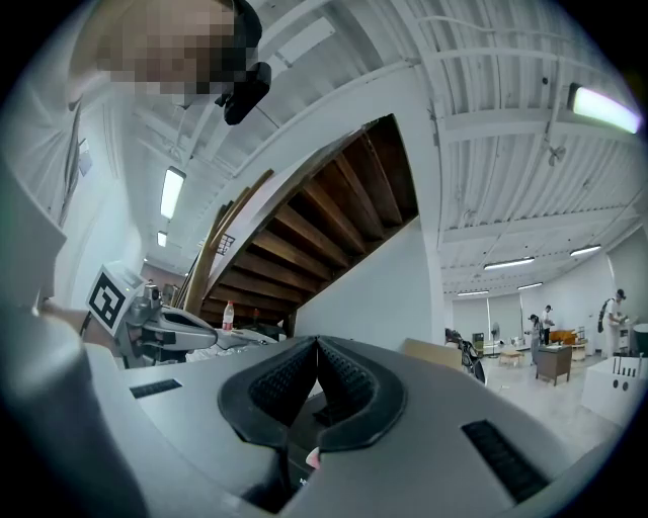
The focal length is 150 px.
Query: If you measured straight from the spot at pixel (223, 282) to the spot at pixel (376, 206) with a ruler, what would you get? A rough figure will do.
Result: ~1.7 meters
Query: please estimate depth for the spot at pixel (223, 282)
A rough figure will do.
Result: ~1.3 meters
Query: depth of the spot at pixel (190, 239)
A rough figure will do.
Result: ~2.7 meters
Query: The spot at pixel (376, 206) vs the spot at pixel (193, 200), which is nearer the lens?
Result: The spot at pixel (376, 206)
